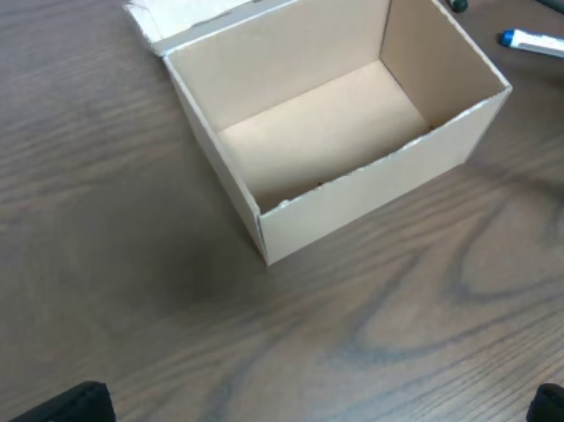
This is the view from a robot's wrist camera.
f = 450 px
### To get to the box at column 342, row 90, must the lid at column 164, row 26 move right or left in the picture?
Right

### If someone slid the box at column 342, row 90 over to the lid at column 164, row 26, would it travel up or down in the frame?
Up

